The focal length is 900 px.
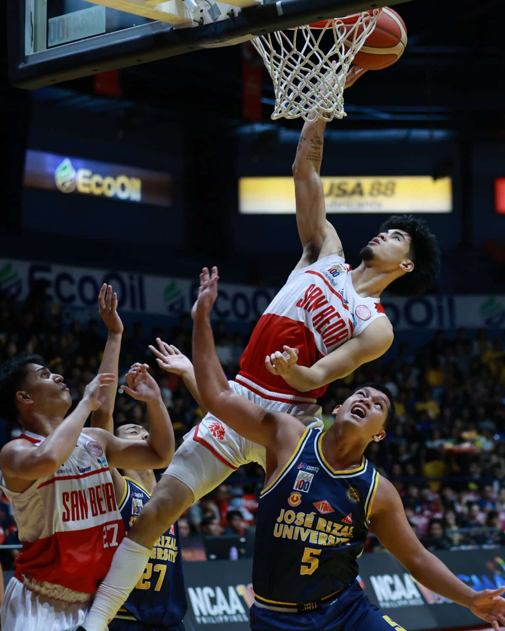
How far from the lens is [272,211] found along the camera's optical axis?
62.7 feet

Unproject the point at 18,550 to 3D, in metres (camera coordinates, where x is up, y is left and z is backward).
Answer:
(-1.93, 1.92, -7.37)

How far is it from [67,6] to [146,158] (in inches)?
543

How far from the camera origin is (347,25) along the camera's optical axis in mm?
4758

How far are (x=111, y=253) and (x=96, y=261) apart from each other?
0.58 m

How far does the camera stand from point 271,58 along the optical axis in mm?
4844

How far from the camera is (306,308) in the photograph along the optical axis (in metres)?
4.58

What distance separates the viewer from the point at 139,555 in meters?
4.10

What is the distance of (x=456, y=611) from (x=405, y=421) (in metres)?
5.57

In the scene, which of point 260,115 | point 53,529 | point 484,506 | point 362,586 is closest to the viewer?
point 53,529

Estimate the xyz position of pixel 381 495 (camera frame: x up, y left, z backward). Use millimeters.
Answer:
(-842, -604, -4199)

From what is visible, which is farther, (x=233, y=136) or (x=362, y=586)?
(x=233, y=136)

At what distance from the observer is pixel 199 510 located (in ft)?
32.0

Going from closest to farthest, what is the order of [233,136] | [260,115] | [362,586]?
[362,586]
[260,115]
[233,136]

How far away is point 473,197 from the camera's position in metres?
19.7

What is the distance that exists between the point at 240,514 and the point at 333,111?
19.3ft

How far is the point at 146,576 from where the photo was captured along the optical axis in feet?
15.3

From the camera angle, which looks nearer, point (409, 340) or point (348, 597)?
point (348, 597)

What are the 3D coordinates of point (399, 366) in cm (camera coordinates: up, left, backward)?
(-94, -271, -1655)

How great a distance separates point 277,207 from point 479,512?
919 centimetres

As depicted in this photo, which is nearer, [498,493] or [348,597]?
[348,597]

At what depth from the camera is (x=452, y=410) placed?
15328 mm

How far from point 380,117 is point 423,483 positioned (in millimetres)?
9712
